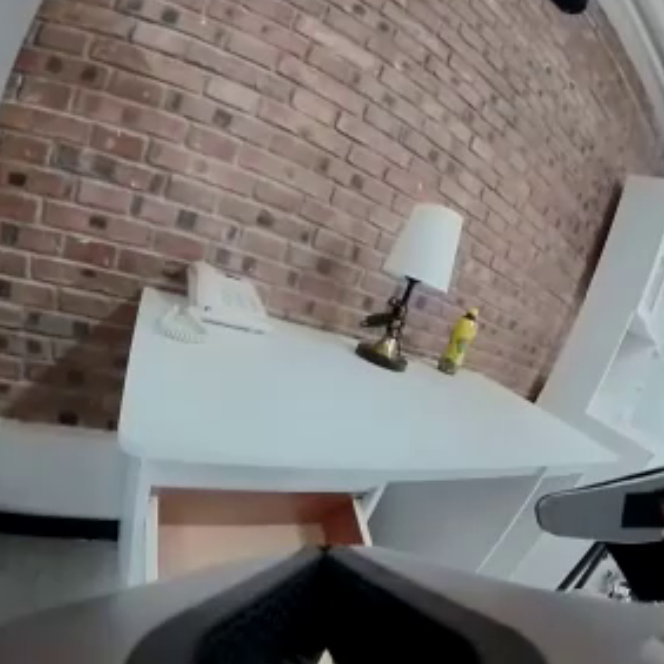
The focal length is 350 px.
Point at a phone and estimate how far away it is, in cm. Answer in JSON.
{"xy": [222, 300], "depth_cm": 67.9}
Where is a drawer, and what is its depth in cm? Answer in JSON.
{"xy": [196, 530], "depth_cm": 45.6}
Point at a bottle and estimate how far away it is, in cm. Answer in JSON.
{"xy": [462, 333], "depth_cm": 101.4}
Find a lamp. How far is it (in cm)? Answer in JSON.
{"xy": [425, 250], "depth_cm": 72.3}
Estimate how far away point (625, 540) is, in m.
0.137
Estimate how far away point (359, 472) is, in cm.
45.2
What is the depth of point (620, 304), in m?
1.364
